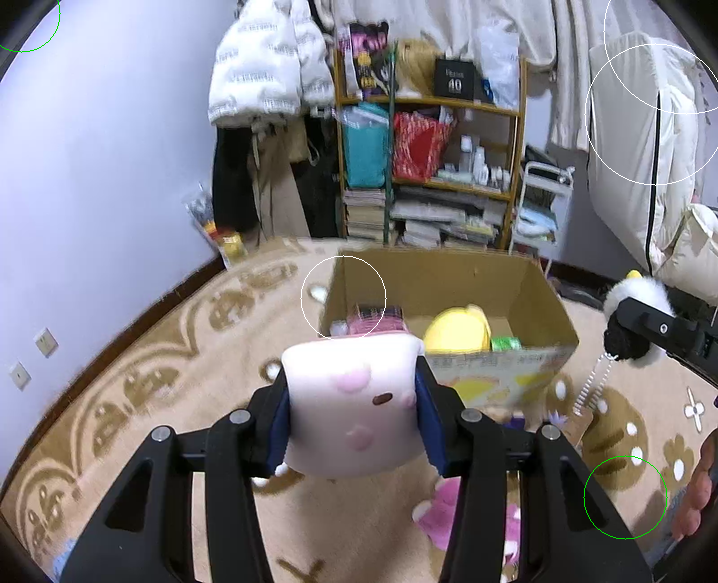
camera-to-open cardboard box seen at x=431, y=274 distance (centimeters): 32
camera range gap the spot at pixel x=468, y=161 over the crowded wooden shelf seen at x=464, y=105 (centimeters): 18
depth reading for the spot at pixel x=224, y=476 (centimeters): 5
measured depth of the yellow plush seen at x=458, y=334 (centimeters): 28
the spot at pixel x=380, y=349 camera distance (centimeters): 10
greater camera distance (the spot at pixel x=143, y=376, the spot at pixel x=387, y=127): spot at pixel x=387, y=127
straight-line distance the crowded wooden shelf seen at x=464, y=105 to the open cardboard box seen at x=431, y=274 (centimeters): 80
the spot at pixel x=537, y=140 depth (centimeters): 86
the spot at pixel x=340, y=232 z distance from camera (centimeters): 120
